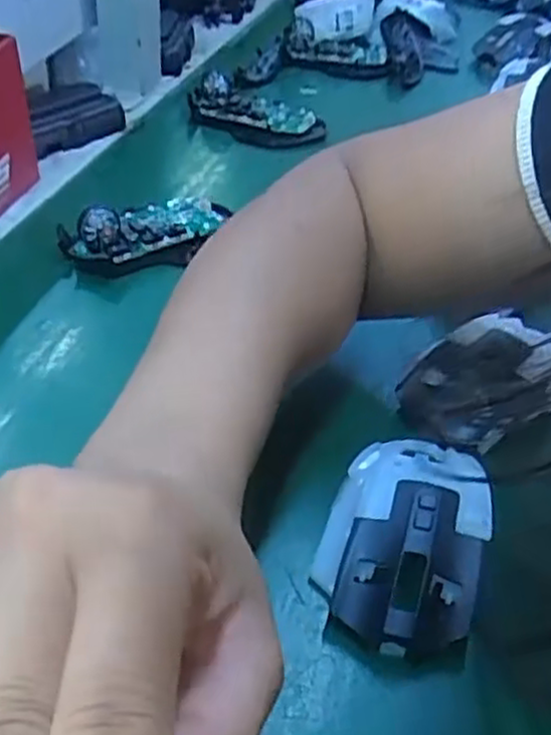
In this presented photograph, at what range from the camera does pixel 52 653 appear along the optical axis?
115 mm

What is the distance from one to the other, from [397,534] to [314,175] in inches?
6.20

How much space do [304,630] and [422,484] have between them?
77mm

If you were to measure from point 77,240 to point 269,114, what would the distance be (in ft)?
0.769

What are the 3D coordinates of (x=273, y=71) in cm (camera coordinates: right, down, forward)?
(-0.3, -25.1, 73.5)

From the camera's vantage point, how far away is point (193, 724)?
0.433 ft

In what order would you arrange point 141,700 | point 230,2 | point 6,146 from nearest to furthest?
1. point 141,700
2. point 6,146
3. point 230,2

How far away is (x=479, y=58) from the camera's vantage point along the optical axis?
30.51 inches

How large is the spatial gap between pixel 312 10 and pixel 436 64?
4.84 inches

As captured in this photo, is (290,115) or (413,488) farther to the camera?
(290,115)

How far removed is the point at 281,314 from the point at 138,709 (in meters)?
0.207

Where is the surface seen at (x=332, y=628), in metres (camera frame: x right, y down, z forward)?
(0.023, 0.104, 0.286)

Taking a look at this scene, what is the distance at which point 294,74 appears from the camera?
29.21 inches

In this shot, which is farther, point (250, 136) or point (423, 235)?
point (250, 136)

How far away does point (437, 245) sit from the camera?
1.046ft

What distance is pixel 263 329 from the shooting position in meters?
0.289

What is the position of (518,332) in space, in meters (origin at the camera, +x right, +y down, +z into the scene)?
(0.119, -0.014, 0.384)

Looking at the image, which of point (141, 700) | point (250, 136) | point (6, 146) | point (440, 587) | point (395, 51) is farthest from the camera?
point (395, 51)

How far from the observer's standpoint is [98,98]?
62.9 cm

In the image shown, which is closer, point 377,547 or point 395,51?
point 377,547

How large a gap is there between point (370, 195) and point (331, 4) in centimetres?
50.5

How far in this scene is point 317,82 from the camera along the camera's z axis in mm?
742

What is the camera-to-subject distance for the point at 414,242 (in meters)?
0.320
